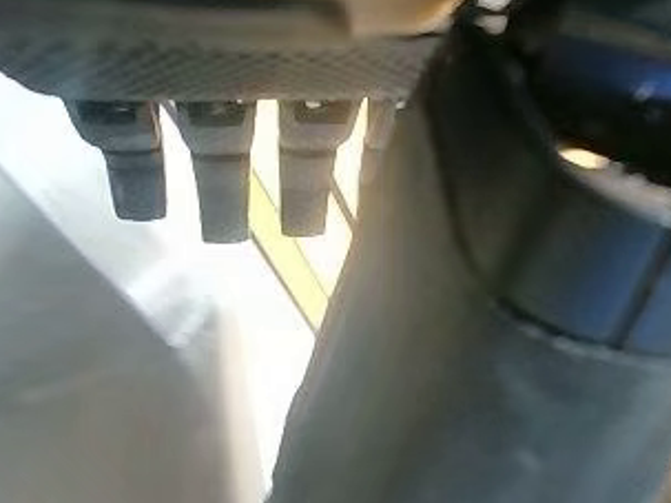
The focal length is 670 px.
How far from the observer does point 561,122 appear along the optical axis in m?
0.058

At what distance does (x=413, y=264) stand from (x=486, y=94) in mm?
14

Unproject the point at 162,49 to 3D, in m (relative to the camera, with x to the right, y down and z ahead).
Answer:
(-0.018, -0.021, 0.070)

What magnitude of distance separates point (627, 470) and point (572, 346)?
1.4cm

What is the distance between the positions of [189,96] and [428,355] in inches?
1.87

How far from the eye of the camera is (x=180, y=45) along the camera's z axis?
68mm

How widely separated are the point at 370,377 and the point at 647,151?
3.0 centimetres

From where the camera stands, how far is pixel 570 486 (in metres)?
0.055

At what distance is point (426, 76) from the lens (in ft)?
0.188

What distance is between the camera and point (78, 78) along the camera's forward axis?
7.9 centimetres

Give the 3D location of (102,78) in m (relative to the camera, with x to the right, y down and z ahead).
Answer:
(-0.028, -0.020, 0.079)

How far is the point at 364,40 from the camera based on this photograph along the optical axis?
0.069 m

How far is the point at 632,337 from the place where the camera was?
0.048 meters

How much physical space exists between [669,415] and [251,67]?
0.053m

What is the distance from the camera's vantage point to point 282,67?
74 mm

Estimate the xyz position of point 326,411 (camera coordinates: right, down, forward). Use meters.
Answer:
(-0.001, 0.016, 0.067)

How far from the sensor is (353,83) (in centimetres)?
7.9
